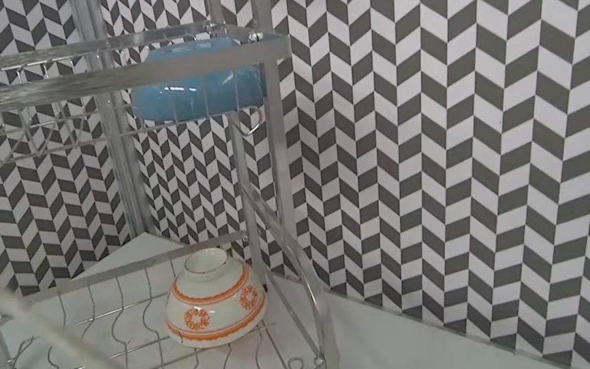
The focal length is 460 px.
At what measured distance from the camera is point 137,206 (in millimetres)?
803

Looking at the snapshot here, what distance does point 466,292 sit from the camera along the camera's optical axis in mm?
510

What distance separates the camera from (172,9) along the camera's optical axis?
1.935 ft

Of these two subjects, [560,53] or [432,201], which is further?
[432,201]

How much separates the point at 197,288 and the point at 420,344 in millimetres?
233

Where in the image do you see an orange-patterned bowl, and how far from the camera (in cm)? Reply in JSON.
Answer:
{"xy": [215, 309], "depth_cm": 47.3}

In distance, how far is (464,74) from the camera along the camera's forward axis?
422 mm

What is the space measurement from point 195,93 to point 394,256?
30.8cm

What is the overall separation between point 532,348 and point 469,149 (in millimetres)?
197

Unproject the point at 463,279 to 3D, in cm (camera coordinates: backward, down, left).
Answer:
(-50.6, 8.8, -16.9)

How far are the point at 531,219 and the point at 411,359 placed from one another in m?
0.169

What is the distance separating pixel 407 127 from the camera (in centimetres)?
47.5

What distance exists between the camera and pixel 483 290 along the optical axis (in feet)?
1.635

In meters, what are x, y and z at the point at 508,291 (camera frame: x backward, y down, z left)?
(-0.484, 0.094, -0.202)

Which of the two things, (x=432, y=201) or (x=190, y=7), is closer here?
(x=432, y=201)

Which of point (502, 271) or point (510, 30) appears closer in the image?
point (510, 30)

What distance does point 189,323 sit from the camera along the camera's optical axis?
0.468 metres

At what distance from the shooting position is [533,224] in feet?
1.461
